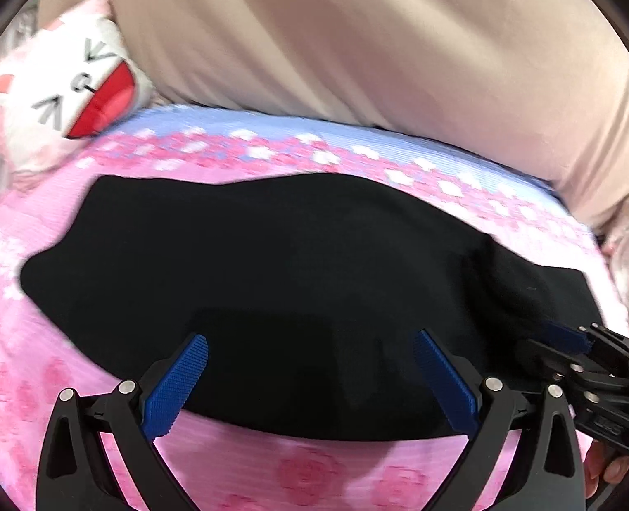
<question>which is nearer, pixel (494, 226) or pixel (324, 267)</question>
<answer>pixel (324, 267)</answer>
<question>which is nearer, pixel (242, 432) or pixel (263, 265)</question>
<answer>pixel (242, 432)</answer>
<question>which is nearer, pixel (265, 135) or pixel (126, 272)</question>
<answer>pixel (126, 272)</answer>
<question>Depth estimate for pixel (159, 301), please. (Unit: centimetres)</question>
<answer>13.7 cm</answer>
